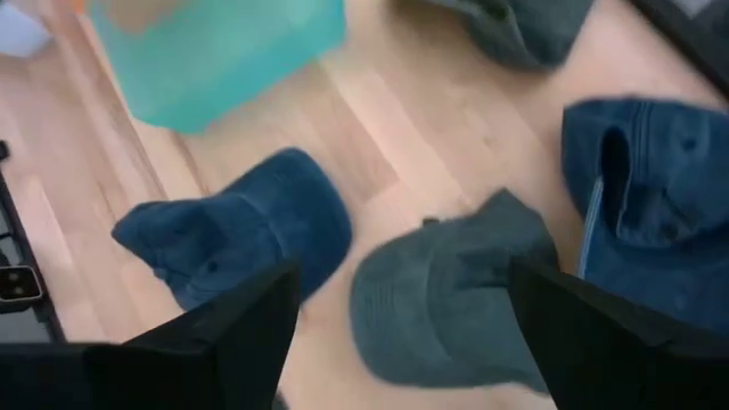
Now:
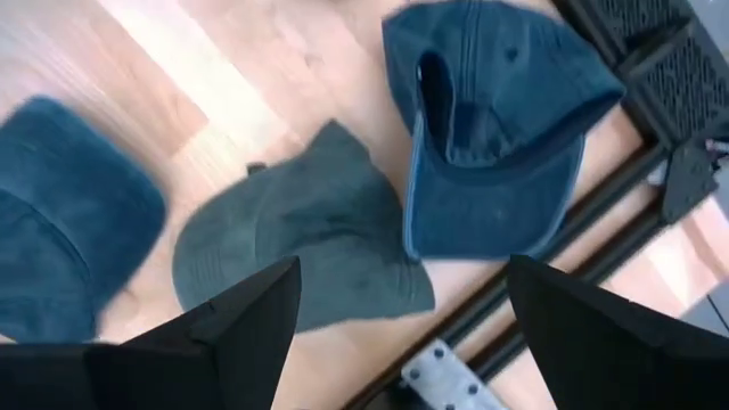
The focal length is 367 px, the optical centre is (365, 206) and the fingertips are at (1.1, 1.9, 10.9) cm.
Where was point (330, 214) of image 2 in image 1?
[497, 267]
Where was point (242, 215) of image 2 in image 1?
[418, 257]
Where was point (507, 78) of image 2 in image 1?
[684, 166]
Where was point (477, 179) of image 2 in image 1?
[651, 260]
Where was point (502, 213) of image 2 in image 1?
[682, 301]
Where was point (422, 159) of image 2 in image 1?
[596, 226]
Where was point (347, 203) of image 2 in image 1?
[514, 259]
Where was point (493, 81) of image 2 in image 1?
[669, 167]
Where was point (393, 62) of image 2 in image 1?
[571, 141]
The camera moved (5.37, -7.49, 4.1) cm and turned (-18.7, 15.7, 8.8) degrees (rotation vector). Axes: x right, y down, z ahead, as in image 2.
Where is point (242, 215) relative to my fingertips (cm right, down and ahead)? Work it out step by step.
Match in image 1: (418, 257)
Lens distortion: small
Corrected for the turn = (418, 257) rotated by (18.7, -15.7, -8.8) degrees = (314, 135)
Shift in y = 135 − 215 = -80 px
Pixels from centre = 135 − 206 = -71 px
Depth = (focal length × move down − pixels from centre × move ahead) / shift = (367 × (-7.49) − (-71) × 4.1) / (-80) = (-2748.83 − (-291.1)) / (-80) = -2457.73 / (-80) = 30.7 cm
Right of the camera ≈ -10.5 cm
Down from the camera ≈ 0.8 cm
From the fingertips = (right, down, depth) − fingertips = (-10.5, 0.8, 30.7) − (1.1, 1.9, 10.9) = (-11.6, -1.1, 19.8) cm
Between the fingers? no
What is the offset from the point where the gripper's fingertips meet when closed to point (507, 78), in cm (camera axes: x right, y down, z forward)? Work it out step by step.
Match in image 1: (684, 166)
Lens distortion: small
Corrected for the turn = (684, 166) rotated by (18.7, -15.7, -8.8) degrees = (543, 15)
Shift in y = 15 − 78 = -63 px
Pixels from centre = 15 − 206 = -191 px
Depth = (focal length × move down − pixels from centre × move ahead) / shift = (367 × (-7.49) − (-191) × 4.1) / (-63) = (-2748.83 − (-783.1)) / (-63) = -1965.73 / (-63) = 31.2 cm
Right of the camera ≈ 12.2 cm
Down from the camera ≈ -11.1 cm
From the fingertips = (right, down, depth) − fingertips = (12.2, -11.1, 31.2) − (1.1, 1.9, 10.9) = (11.1, -13.0, 20.3) cm
Between the fingers? no
